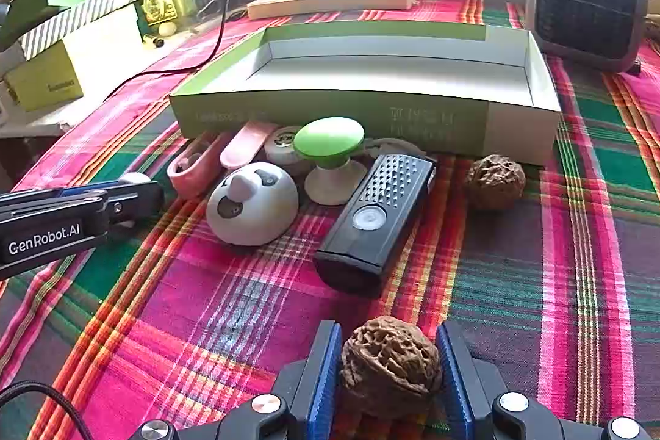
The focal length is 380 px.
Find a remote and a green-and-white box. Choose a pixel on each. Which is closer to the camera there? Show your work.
Remote: at (355, 259), depth ≈ 12.8 cm
Green-and-white box: at (440, 63), depth ≈ 28.5 cm
Comparison: 12.8 < 28.5
Answer: remote
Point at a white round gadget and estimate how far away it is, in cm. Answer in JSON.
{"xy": [253, 206], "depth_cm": 15.8}
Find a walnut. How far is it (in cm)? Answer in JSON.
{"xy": [392, 368], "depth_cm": 9.7}
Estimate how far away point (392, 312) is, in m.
0.138
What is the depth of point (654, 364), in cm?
11.1
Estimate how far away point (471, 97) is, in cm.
17.1
